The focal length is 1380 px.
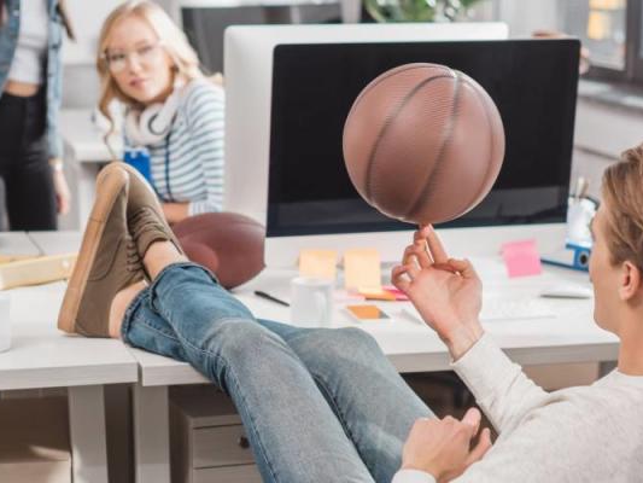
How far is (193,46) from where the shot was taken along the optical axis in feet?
15.8

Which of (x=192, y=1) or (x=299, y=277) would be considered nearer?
(x=299, y=277)

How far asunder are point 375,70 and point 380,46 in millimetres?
43

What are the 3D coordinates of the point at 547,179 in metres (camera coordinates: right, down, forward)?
(0.41, -0.11, 2.58)

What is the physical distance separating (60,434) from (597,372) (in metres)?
1.27

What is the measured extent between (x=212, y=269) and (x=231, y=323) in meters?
0.40

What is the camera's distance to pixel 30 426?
220 centimetres

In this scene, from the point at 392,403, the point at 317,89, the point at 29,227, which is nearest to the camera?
the point at 392,403

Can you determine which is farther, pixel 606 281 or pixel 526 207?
pixel 526 207

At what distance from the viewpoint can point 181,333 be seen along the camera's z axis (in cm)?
204

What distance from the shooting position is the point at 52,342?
83.8 inches

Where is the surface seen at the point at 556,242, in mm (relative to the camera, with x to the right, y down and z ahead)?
(436, 1, 2606)

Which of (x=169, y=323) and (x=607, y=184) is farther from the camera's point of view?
(x=169, y=323)

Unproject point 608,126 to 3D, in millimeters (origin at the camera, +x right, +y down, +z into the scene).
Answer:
(864, -348, 4245)

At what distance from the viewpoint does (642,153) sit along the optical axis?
1459mm

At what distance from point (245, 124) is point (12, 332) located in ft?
1.91

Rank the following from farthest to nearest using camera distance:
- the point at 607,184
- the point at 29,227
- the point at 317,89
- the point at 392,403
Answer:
the point at 29,227
the point at 317,89
the point at 392,403
the point at 607,184

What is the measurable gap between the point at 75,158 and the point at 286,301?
218cm

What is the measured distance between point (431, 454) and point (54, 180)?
2.60 m

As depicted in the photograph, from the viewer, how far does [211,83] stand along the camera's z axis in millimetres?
3226

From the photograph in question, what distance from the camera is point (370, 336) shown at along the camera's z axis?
2095mm

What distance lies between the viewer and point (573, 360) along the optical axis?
86.6 inches

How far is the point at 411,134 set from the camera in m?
1.97
